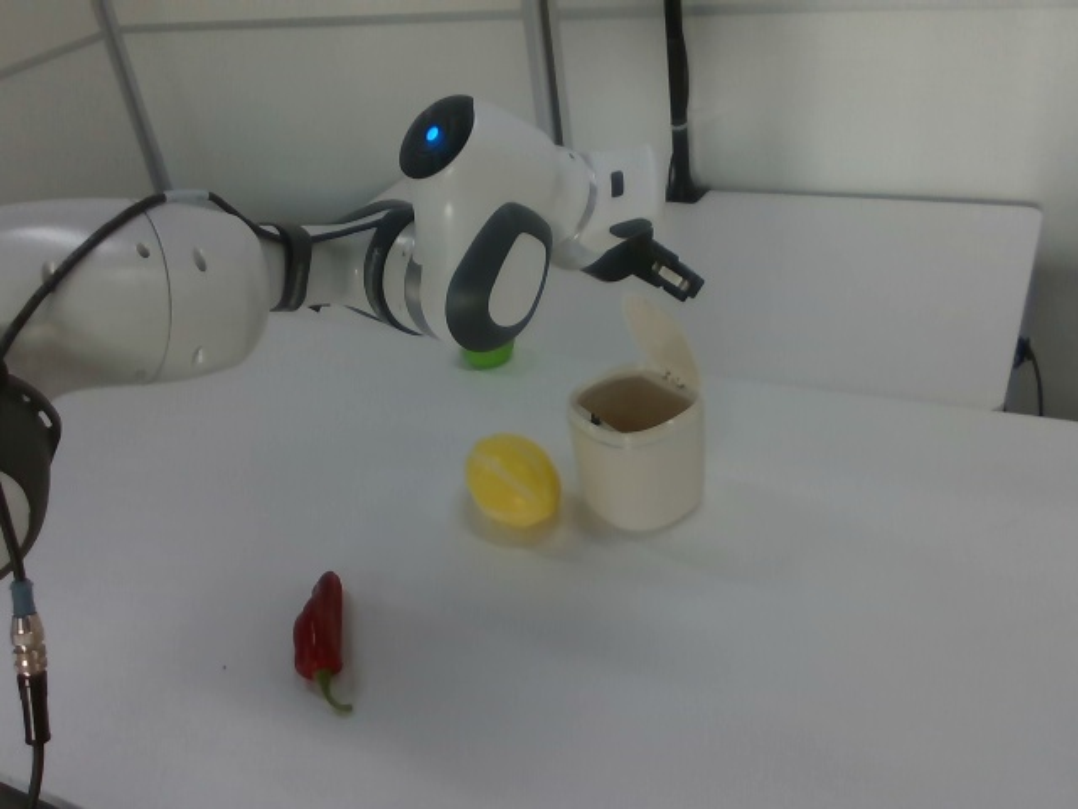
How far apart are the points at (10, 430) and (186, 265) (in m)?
0.13
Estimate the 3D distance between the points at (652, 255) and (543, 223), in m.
0.15
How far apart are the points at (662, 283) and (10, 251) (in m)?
0.57
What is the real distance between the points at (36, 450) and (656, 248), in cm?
55.2
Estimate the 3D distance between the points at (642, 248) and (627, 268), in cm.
2.1
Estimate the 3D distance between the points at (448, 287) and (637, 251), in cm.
20.3
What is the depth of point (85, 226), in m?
0.55
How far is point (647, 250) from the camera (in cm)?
87.0
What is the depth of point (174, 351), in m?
0.57
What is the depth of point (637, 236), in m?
0.86
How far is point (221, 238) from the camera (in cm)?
58.6
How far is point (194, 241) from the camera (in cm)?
57.2
